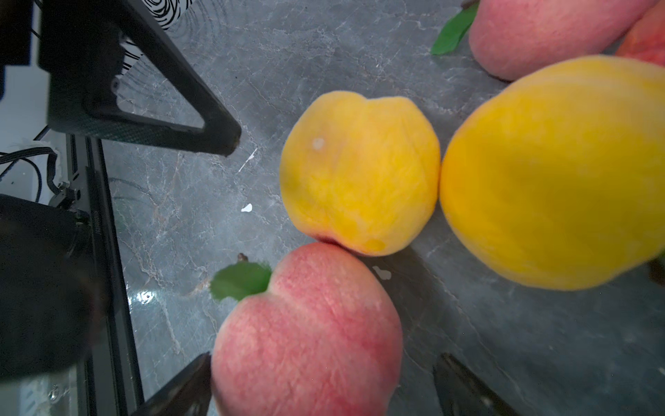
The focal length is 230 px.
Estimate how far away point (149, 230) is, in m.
0.227
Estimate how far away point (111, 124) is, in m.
0.103
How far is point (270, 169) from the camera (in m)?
0.195
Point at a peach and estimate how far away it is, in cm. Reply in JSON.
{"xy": [308, 350], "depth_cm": 7.2}
